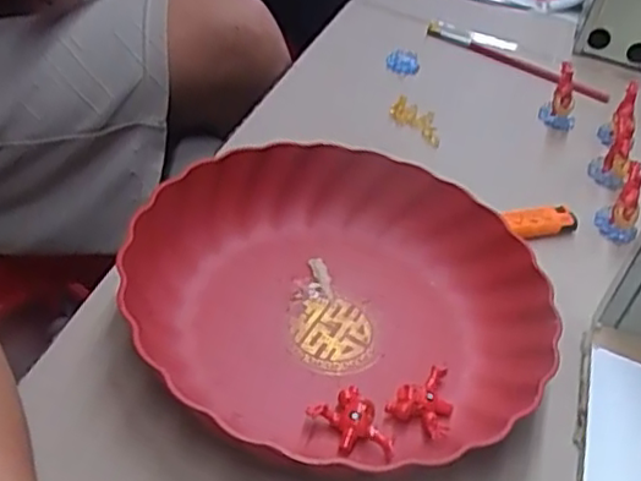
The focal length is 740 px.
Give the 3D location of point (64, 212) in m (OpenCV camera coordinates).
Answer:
(-0.257, -0.028, 0.754)

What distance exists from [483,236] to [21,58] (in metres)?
0.447

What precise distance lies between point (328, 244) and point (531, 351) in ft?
0.523

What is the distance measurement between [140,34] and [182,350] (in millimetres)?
354

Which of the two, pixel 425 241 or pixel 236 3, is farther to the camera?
pixel 236 3

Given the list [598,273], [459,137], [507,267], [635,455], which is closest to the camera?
[635,455]

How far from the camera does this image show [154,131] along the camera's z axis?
69.2cm

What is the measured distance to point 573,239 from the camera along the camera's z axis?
0.565 m

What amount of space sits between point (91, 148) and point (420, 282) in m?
0.379

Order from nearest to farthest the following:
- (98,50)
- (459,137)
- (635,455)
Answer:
(635,455) < (98,50) < (459,137)

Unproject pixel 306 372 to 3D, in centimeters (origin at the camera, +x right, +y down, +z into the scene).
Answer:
(-0.8, 7.7, 42.9)

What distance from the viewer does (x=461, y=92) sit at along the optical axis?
76.3cm

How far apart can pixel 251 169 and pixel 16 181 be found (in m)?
0.325

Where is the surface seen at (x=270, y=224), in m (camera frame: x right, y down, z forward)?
(-0.034, -0.011, 0.516)

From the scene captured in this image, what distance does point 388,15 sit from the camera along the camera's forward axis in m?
0.867

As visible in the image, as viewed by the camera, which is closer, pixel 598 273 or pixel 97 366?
pixel 97 366

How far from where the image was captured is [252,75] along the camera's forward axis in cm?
68.2

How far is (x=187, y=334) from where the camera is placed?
0.431m

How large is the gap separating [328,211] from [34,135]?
311 mm

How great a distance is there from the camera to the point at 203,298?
1.505 feet

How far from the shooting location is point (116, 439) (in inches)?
15.06

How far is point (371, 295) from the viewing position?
48.6cm

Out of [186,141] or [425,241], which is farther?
[186,141]
